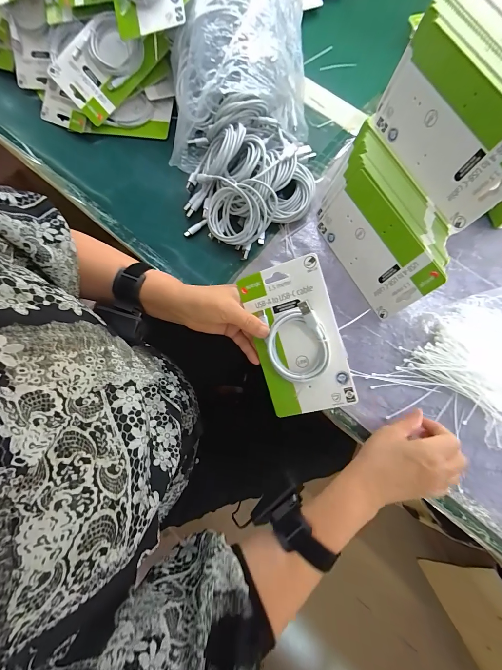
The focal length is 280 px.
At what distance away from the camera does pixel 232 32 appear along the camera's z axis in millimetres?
389

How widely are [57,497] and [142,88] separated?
602mm

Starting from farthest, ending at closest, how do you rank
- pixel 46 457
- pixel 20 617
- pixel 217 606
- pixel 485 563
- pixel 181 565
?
1. pixel 485 563
2. pixel 181 565
3. pixel 217 606
4. pixel 46 457
5. pixel 20 617

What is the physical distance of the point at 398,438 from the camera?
1.030ft

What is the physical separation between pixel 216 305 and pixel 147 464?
0.583 ft

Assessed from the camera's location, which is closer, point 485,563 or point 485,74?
point 485,74

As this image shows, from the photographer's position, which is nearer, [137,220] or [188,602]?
[188,602]

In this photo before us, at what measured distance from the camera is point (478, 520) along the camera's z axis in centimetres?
34.1

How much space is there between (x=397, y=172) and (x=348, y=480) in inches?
14.77

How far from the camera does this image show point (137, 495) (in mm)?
223

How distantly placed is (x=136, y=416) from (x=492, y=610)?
3.499ft

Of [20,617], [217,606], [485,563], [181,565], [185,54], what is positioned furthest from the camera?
[485,563]

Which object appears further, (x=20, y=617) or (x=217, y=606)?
(x=217, y=606)

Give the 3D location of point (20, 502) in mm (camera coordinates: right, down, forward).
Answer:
(-139, 101, 168)

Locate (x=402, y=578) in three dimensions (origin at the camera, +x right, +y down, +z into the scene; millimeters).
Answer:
(482, 776, 885)

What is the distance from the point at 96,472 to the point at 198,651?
0.164m

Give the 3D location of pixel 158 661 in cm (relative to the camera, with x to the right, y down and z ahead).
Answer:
(-6.9, 24.4, 20.7)

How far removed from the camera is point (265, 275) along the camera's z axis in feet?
1.104

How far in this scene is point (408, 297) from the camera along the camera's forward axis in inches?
14.38

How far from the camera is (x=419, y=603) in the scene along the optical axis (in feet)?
2.834

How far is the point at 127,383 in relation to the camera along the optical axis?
0.265m

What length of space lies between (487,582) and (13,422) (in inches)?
42.28

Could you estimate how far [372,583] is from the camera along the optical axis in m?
0.927
